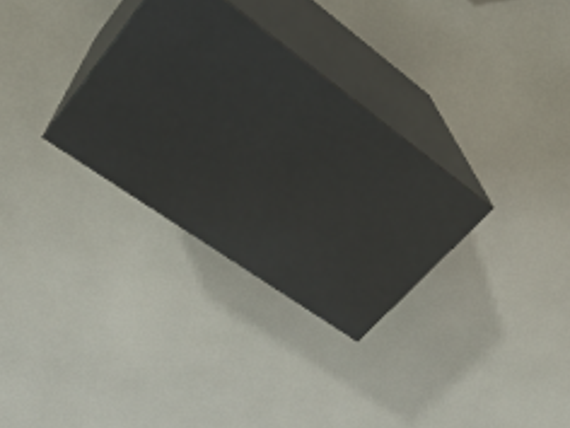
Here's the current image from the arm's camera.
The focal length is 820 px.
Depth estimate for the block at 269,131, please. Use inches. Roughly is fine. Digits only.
6
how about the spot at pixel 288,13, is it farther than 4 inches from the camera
Yes
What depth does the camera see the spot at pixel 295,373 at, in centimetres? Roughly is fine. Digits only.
25
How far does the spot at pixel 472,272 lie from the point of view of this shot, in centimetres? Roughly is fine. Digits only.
24
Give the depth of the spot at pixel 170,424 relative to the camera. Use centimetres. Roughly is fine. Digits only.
26
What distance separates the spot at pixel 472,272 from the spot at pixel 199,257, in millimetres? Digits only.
78
